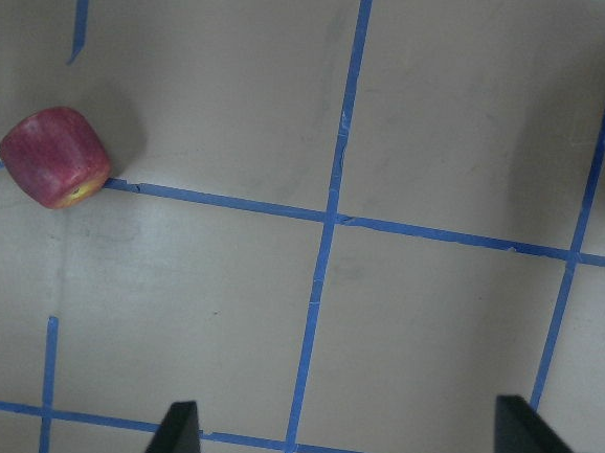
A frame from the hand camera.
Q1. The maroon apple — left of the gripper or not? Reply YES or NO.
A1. YES

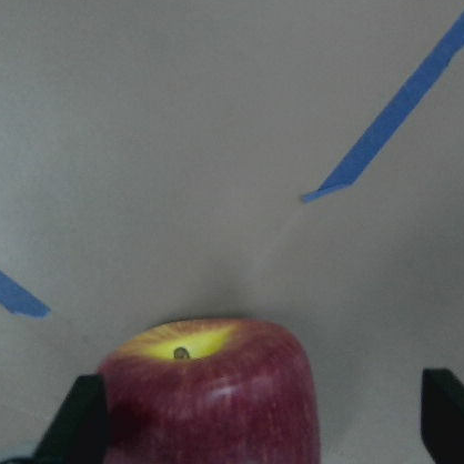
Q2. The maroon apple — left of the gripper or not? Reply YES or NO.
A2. YES

